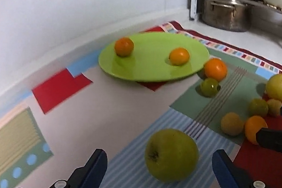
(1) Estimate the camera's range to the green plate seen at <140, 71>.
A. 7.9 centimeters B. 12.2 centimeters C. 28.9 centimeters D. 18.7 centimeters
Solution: C. 28.9 centimeters
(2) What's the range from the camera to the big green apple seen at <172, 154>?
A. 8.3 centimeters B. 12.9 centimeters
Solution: B. 12.9 centimeters
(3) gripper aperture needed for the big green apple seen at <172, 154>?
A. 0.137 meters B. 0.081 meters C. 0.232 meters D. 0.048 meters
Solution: D. 0.048 meters
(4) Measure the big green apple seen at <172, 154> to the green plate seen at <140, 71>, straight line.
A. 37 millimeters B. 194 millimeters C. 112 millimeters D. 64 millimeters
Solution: B. 194 millimeters
